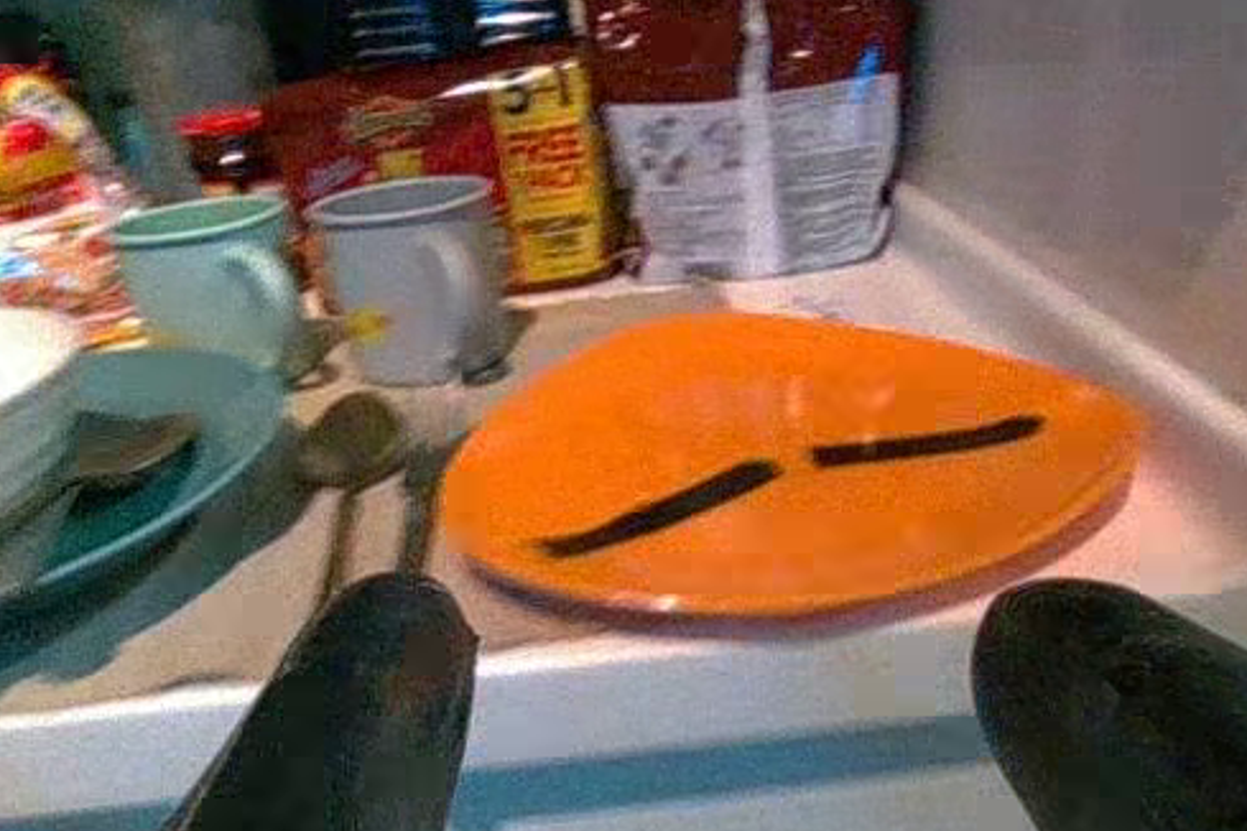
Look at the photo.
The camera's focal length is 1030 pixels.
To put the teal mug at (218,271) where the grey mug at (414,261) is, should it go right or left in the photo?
right
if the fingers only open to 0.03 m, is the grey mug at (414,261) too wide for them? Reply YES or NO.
YES
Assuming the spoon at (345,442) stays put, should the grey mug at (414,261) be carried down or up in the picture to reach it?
down
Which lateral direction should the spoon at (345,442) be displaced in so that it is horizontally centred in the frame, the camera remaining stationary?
right
